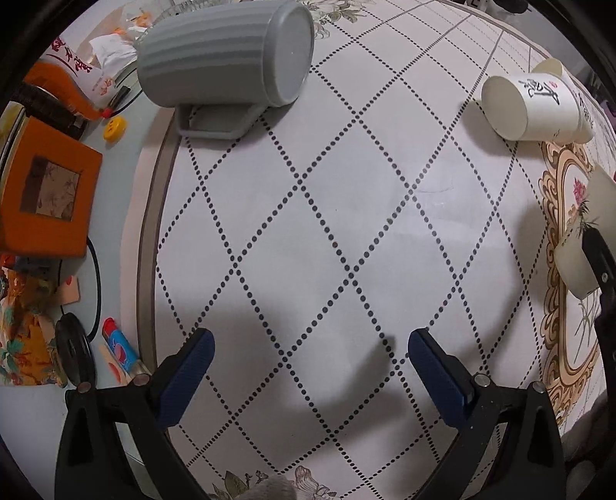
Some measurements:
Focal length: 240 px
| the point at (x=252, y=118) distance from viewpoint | 13.2 cm |
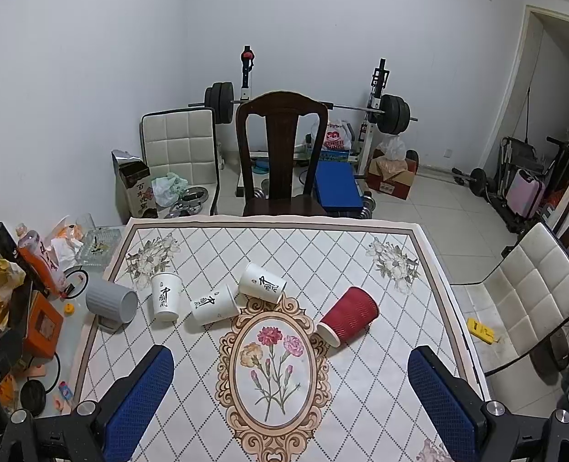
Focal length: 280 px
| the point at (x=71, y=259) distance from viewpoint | 63.5 cm |
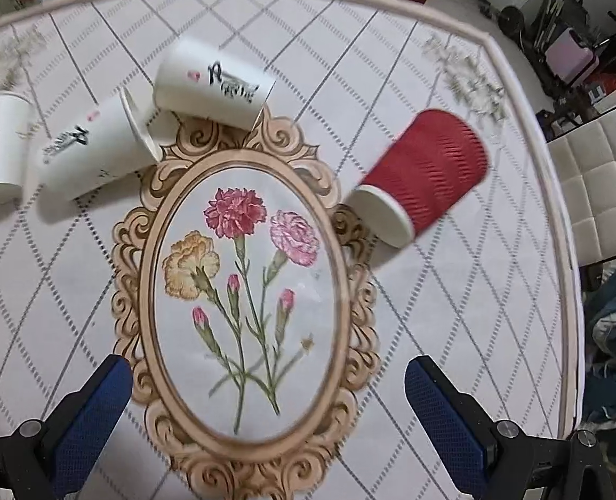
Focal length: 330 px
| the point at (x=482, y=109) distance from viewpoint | 38.0 cm |
